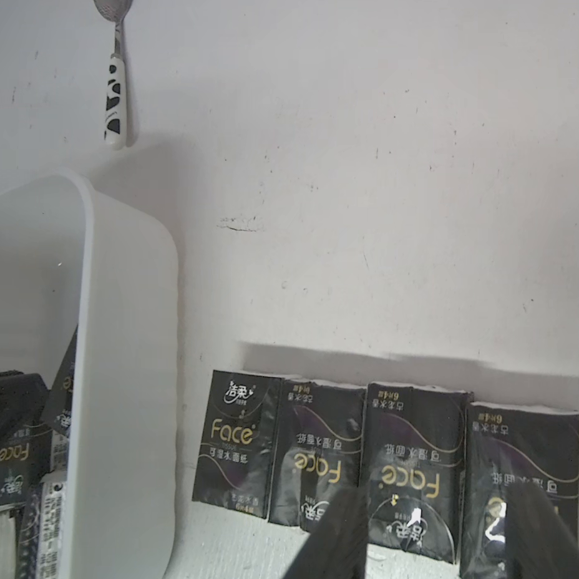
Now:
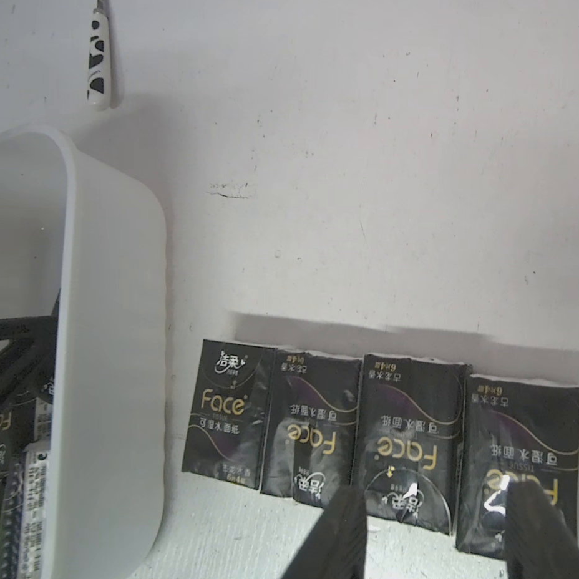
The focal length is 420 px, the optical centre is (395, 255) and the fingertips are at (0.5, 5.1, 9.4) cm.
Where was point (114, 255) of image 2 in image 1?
[129, 290]
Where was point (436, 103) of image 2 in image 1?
[435, 137]
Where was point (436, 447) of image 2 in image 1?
[439, 475]
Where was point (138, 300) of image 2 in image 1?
[151, 332]
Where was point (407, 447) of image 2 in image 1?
[410, 475]
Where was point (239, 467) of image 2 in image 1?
[248, 496]
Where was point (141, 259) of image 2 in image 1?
[154, 292]
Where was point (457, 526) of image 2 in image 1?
[461, 554]
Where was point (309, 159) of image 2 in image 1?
[315, 192]
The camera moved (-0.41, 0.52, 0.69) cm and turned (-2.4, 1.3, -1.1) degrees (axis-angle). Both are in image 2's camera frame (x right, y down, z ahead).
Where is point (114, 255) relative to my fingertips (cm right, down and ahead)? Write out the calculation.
In image 1: (129, 290)
Lens distortion: small, but non-square pixels can throw off triangulation
Depth by eye ~ 21.4 cm
Right of the camera = (x - centre x) * depth / focal length = (114 - 395) * 21.4 / 420 = -14.3 cm
Down from the camera = (y - centre y) * depth / focal length = (255 - 255) * 21.4 / 420 = 0.0 cm
Offset = (right, down, depth) - fingertips = (-14.3, 0.0, 21.4) - (0.5, 5.1, 9.4) = (-14.8, -5.1, 12.0) cm
Is that point where the fingertips would close? no
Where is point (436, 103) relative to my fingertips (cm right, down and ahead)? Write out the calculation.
In image 1: (435, 137)
Lens distortion: small, but non-square pixels can throw off triangulation
Depth by eye ~ 21.9 cm
Right of the camera ~ 2.1 cm
Down from the camera ~ -7.4 cm
Offset = (right, down, depth) - fingertips = (2.1, -7.4, 21.9) - (0.5, 5.1, 9.4) = (1.6, -12.5, 12.5) cm
Is that point where the fingertips would close? no
